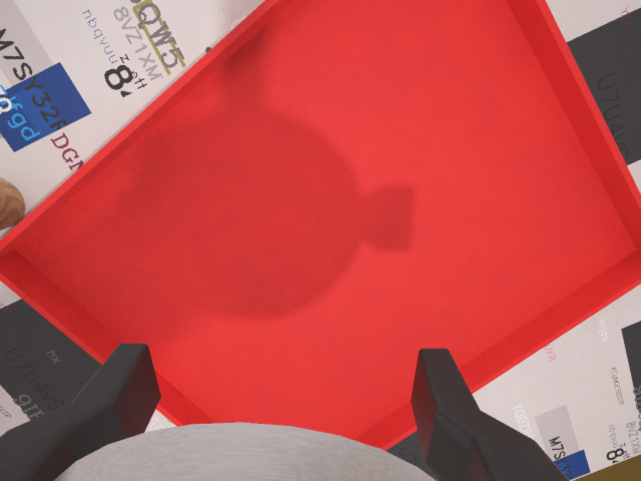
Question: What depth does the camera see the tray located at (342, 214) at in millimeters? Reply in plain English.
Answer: The camera is 230 millimeters from the tray located at (342, 214).

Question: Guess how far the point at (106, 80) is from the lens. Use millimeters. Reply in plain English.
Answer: The camera is 202 millimeters from the point at (106, 80).

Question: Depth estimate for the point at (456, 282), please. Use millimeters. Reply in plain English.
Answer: I'd estimate 250 millimeters.

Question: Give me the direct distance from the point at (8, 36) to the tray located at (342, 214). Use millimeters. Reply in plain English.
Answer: ~194 millimeters

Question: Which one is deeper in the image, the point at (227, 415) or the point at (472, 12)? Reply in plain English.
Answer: The point at (227, 415), I'd say.

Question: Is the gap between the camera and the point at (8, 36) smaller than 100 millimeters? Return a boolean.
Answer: false

